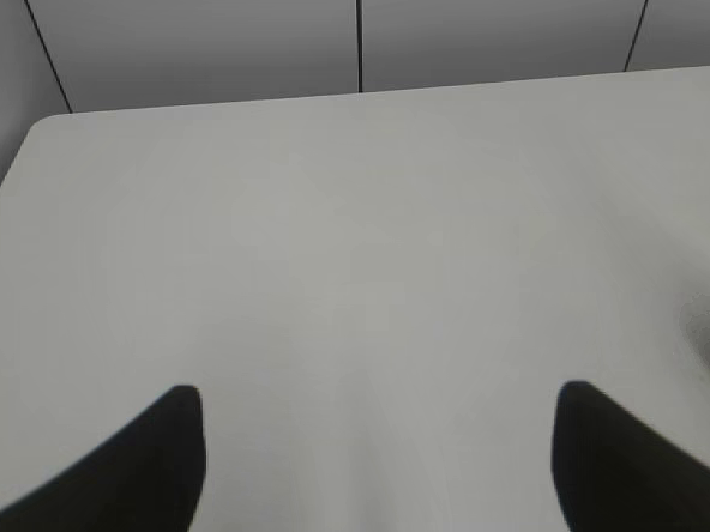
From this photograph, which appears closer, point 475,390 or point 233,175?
point 475,390

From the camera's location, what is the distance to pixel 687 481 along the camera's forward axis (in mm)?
81

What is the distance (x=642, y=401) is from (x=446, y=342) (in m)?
0.12

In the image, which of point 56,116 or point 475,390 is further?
point 56,116

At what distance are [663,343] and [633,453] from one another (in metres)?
0.32

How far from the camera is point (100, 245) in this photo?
442mm

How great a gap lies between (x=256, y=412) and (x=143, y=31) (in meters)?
0.42

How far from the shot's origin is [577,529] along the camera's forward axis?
111 millimetres

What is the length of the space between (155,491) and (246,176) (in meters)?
0.42

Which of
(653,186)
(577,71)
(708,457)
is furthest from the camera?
(577,71)

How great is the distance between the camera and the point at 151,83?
618mm

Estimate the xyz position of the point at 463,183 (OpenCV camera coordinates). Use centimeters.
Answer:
(9.1, -6.9, 48.9)

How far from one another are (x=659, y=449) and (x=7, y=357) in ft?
1.26

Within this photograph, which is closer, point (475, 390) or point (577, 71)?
point (475, 390)

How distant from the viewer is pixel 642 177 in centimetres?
49.2

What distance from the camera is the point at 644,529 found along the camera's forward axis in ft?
0.28

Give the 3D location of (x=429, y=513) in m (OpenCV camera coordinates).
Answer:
(0.038, 0.125, 0.301)

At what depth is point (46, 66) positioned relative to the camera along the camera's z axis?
0.59 metres

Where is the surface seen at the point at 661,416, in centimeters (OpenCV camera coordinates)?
(17.4, 8.6, 33.5)

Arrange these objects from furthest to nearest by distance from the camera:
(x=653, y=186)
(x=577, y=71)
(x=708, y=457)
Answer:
(x=577, y=71), (x=653, y=186), (x=708, y=457)

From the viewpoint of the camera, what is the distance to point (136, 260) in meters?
0.43

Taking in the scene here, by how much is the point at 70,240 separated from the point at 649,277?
0.42 metres

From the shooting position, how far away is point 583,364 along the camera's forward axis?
14.19 inches
